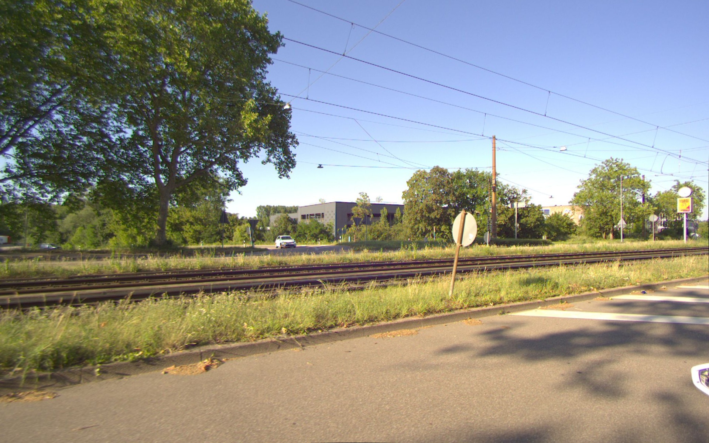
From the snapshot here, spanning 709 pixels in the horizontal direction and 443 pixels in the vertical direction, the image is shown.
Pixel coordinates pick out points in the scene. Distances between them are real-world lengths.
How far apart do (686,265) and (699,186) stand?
82.5 m

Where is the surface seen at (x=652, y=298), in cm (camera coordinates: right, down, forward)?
(620, 150, 764)

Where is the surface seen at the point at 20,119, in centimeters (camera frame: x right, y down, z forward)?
(-2232, -672, 2413)

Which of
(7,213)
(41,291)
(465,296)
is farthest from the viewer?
(7,213)

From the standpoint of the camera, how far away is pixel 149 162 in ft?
86.9

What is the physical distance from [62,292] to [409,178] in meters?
53.8

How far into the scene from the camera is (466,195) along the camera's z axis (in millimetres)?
61224

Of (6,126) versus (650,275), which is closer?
(650,275)

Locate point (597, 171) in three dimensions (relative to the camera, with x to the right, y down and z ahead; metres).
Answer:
(40.85, -8.55, 61.80)

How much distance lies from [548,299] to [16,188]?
3542cm

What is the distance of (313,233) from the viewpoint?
74.1 meters

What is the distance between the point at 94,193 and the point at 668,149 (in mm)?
43083

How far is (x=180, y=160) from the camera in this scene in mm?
26213

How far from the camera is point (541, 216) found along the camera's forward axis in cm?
5843

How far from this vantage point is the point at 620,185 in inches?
2584

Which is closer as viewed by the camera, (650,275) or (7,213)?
(650,275)

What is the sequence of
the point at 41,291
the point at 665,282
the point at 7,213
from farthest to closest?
the point at 7,213 → the point at 665,282 → the point at 41,291

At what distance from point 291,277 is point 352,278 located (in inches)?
63.9

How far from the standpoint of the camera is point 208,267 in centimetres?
1153

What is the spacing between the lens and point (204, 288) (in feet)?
25.8

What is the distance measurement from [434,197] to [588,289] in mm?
47781

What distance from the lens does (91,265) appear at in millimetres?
10237
